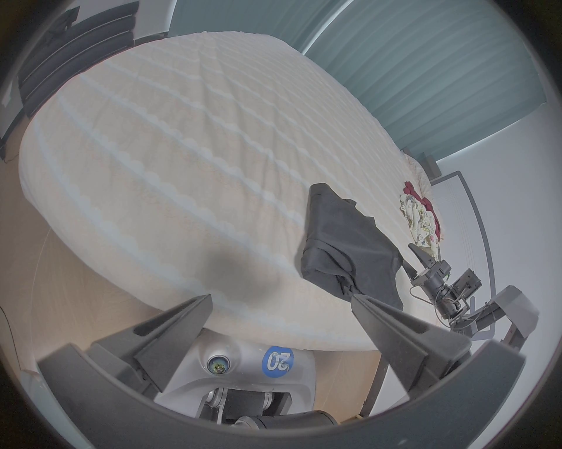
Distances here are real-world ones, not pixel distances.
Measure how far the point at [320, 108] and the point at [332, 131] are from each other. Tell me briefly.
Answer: ~11.4 cm
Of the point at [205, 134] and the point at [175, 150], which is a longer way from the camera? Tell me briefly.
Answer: The point at [205, 134] lies farther out.
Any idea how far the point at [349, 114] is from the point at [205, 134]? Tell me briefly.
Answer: My estimate is 70.6 cm.
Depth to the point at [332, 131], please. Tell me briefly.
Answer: 41.5 cm, roughly.
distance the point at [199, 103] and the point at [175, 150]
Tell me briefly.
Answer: Roughly 12.2 cm.
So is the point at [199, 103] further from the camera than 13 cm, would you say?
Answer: yes
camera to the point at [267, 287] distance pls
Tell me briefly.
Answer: Somewhere near 18.8 cm.
